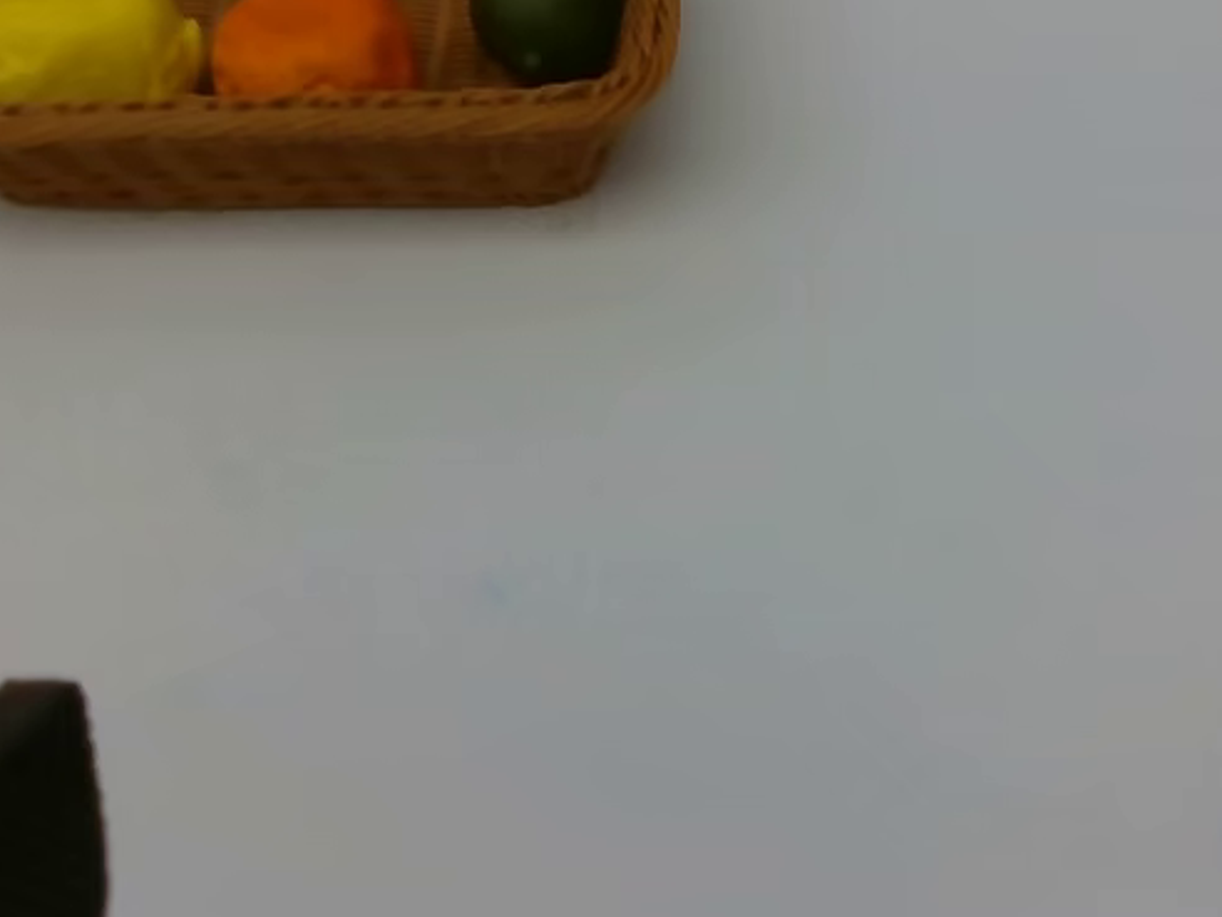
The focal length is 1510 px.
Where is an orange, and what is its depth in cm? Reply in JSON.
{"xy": [309, 33], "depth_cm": 53.5}
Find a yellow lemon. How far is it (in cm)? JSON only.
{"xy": [88, 28], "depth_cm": 54.2}
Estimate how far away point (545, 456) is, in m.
0.47
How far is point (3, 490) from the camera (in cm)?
47.2
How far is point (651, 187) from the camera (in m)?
0.56
